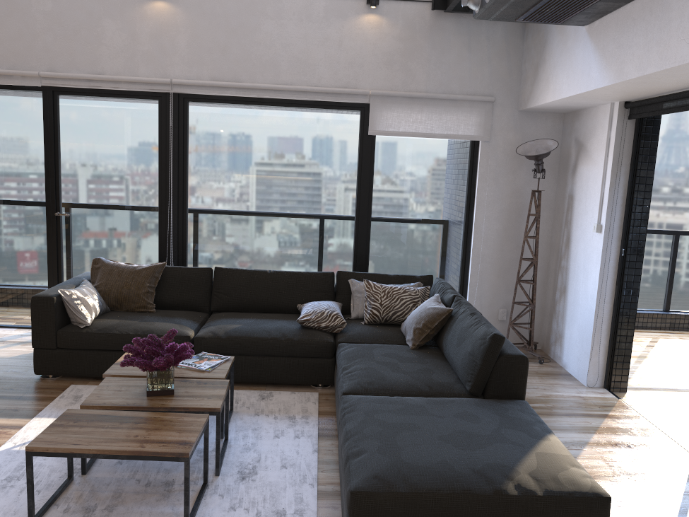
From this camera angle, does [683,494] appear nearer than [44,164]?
Yes

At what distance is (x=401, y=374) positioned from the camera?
352cm

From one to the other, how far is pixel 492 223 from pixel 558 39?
5.25 ft

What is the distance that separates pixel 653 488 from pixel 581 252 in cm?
209

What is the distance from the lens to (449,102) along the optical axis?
5.24 meters

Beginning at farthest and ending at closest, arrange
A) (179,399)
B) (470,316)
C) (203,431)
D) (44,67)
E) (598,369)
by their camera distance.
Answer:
1. (44,67)
2. (598,369)
3. (470,316)
4. (179,399)
5. (203,431)

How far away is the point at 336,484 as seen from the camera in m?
3.01

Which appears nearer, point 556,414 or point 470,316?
point 470,316

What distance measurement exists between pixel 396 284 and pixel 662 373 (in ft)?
7.76

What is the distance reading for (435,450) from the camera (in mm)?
2561

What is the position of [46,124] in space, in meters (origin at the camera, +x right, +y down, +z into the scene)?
(-2.46, -1.10, 5.21)

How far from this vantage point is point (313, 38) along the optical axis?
5137 millimetres

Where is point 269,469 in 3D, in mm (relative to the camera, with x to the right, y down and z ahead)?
(-374, 1055, 3110)

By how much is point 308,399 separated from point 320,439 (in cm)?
60

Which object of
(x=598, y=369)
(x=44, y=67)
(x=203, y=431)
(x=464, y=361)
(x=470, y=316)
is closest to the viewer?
(x=203, y=431)

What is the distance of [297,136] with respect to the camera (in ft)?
17.5

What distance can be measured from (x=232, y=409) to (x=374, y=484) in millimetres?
1681

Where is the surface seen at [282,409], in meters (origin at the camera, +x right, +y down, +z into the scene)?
(-0.39, 0.94, 3.89)

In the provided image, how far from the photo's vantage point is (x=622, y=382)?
4.62 meters

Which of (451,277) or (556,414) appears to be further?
(451,277)

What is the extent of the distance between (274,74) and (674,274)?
4661 millimetres

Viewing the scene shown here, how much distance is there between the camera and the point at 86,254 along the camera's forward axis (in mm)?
5406

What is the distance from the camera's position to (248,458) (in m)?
3.22
